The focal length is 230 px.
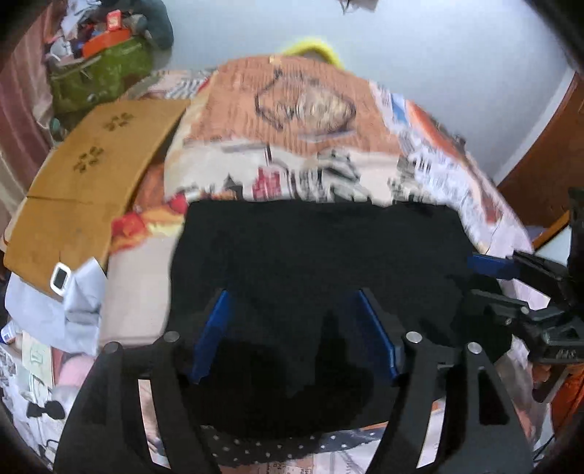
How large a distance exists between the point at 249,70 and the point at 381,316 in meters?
0.55

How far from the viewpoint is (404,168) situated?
13.00 inches

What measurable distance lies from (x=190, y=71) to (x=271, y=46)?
0.63m

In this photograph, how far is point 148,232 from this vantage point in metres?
0.19

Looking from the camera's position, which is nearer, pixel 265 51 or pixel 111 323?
pixel 111 323

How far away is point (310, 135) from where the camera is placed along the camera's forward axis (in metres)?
0.41

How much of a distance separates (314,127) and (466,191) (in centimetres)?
32.3

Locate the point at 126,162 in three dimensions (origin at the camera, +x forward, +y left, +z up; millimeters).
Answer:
(304, 297, 131)

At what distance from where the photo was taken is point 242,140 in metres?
0.33

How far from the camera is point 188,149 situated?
0.28 meters

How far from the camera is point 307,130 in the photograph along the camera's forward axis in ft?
1.34

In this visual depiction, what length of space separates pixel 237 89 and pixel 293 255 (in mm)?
416

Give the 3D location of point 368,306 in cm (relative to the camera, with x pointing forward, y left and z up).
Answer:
(10.2, -3.7, -3.5)

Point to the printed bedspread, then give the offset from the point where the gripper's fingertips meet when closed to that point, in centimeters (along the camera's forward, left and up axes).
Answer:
(302, 120), offset (28.7, -2.1, 26.9)

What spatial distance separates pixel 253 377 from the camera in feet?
0.42

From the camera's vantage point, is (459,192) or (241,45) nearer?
(459,192)

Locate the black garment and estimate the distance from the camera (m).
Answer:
[317,251], 0.184 m

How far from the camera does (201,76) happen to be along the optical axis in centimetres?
55.8

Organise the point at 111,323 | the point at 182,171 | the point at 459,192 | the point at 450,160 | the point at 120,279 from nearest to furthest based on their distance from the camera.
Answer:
the point at 111,323, the point at 120,279, the point at 182,171, the point at 459,192, the point at 450,160
